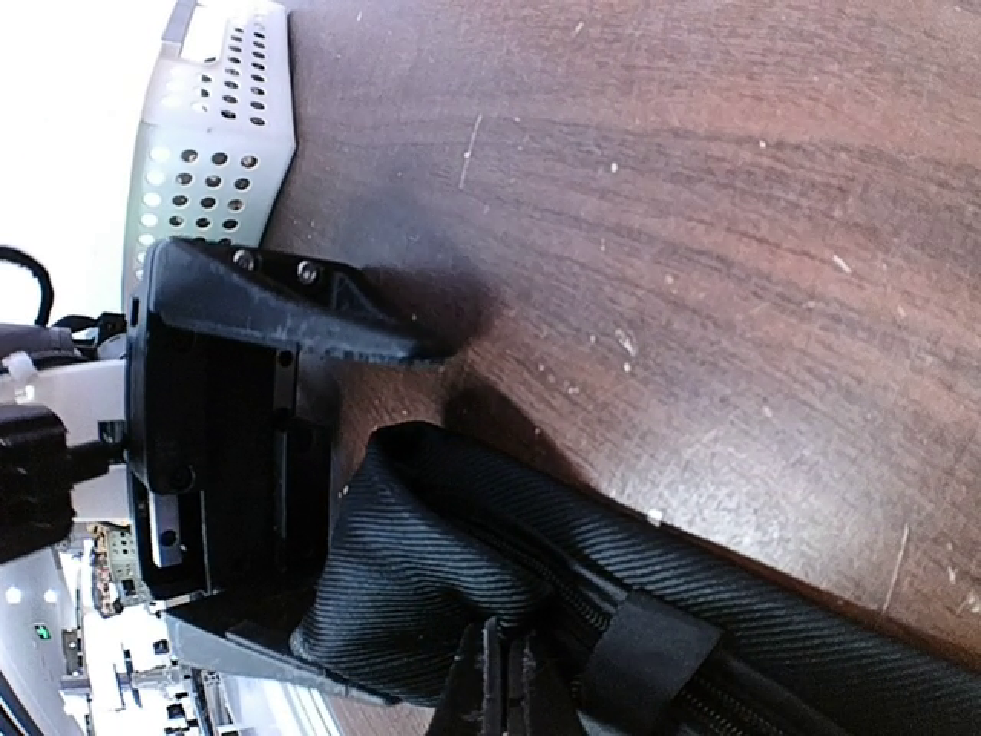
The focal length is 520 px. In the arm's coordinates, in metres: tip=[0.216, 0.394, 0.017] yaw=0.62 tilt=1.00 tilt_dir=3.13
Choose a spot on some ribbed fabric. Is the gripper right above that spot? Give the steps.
Ribbed fabric: at (451, 537)
Where the gripper would land: (532, 634)
Error right in the image: about 0.000 m
Error up in the image: about 0.024 m
Image right, in the arm's axes = (cos(yaw), sin(yaw)) = (cos(0.62), sin(0.62)) = (0.814, 0.581)
Image up, in the arm's axes = (-sin(yaw), cos(yaw)) = (-0.581, 0.814)
Move = error right * image right + error up * image up = 0.000 * (0.814, 0.581) + 0.024 * (-0.581, 0.814) = (-0.014, 0.020) m
Goal = tip + move = (0.216, 0.394) + (-0.014, 0.020) = (0.202, 0.414) m
Length of the move = sqrt((-0.014)^2 + 0.020^2) = 0.024 m
Lined up (within 0.02 m)? 0.024 >= 0.02, so no
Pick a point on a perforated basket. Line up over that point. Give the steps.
Perforated basket: at (216, 141)
Where the gripper would land: (532, 634)
Error right in the image: about -0.156 m
Error up in the image: about 0.174 m
Image right, in the arm's axes = (cos(yaw), sin(yaw)) = (cos(0.62), sin(0.62)) = (0.814, 0.581)
Image up, in the arm's axes = (-sin(yaw), cos(yaw)) = (-0.581, 0.814)
Move = error right * image right + error up * image up = -0.156 * (0.814, 0.581) + 0.174 * (-0.581, 0.814) = (-0.228, 0.051) m
Goal = tip + move = (0.216, 0.394) + (-0.228, 0.051) = (-0.012, 0.445) m
Length of the move = sqrt((-0.228)^2 + 0.051^2) = 0.234 m
Lined up already (within 0.02 m)? 0.234 >= 0.02, so no
